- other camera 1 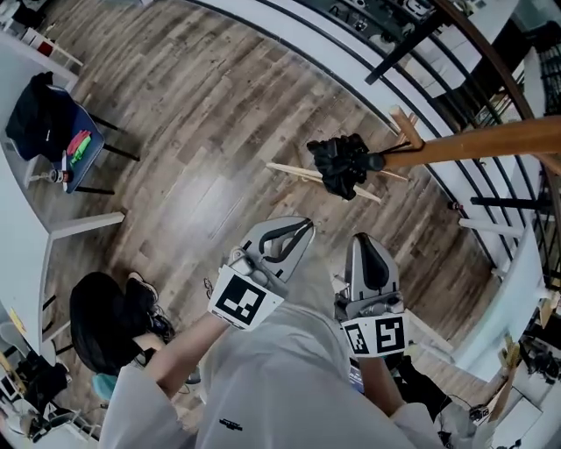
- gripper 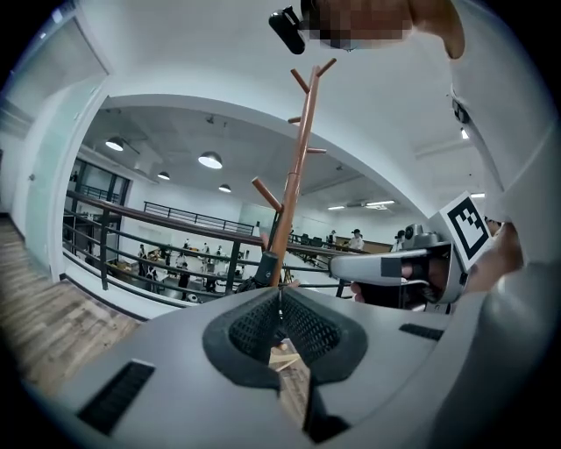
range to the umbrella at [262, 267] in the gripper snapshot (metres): 0.26
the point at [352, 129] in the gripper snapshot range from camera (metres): 1.45
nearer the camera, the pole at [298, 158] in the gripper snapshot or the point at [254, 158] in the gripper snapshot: pole at [298, 158] in the gripper snapshot
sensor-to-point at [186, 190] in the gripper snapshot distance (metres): 5.02
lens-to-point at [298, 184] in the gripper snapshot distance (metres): 0.30
